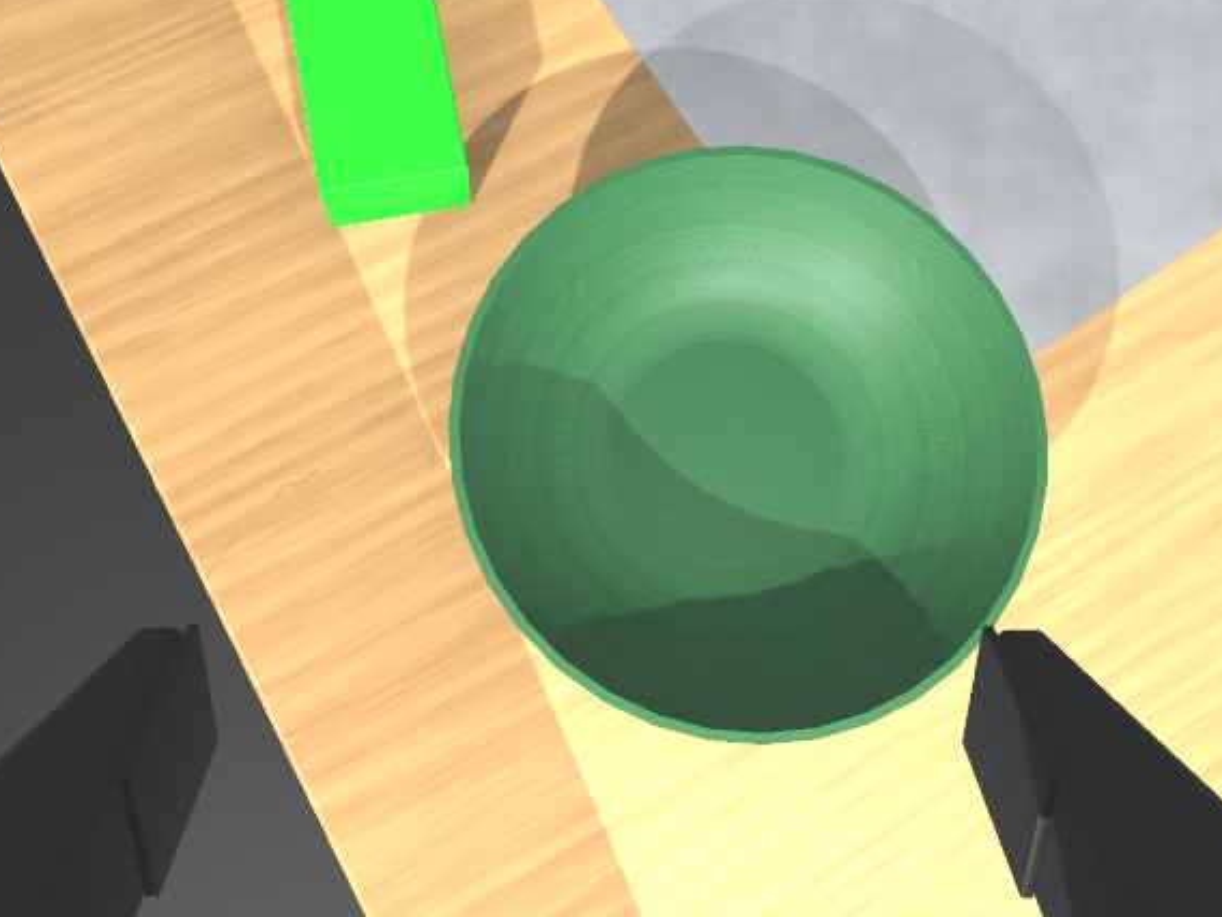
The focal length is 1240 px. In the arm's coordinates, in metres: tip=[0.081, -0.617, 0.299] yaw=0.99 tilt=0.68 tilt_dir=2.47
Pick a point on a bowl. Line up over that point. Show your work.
Bowl: pixel (747, 444)
Spot straight below the gripper: (529, 671)
Offset right in the image: about 0.068 m
Offset up in the image: about 0.070 m
Image right, in the arm's axes = (cos(yaw), sin(yaw)) = (cos(0.99), sin(0.99)) = (0.549, 0.836)
Image up, in the arm's axes = (-sin(yaw), cos(yaw)) = (-0.836, 0.549)
Move = offset right * image right + offset up * image up = 0.068 * (0.549, 0.836) + 0.070 * (-0.836, 0.549) = (-0.021, 0.095) m
New position = tip + move = (0.081, -0.617) + (-0.021, 0.095) = (0.060, -0.522) m
Distance to move = sqrt((-0.021)^2 + 0.095^2) = 0.097 m
Lined up before moving (within 0.02 m)? 0.097 >= 0.02, so no
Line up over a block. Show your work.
Block: pixel (371, 61)
Spot straight below the gripper: (529, 671)
Offset right in the image: about -0.051 m
Offset up in the image: about 0.182 m
Image right, in the arm's axes = (cos(yaw), sin(yaw)) = (cos(0.99), sin(0.99)) = (0.549, 0.836)
Image up, in the arm's axes = (-sin(yaw), cos(yaw)) = (-0.836, 0.549)
Move = offset right * image right + offset up * image up = -0.051 * (0.549, 0.836) + 0.182 * (-0.836, 0.549) = (-0.180, 0.057) m
New position = tip + move = (0.081, -0.617) + (-0.180, 0.057) = (-0.099, -0.560) m
Distance to move = sqrt((-0.180)^2 + 0.057^2) = 0.189 m
Lined up before moving (within 0.02 m)? 0.189 >= 0.02, so no
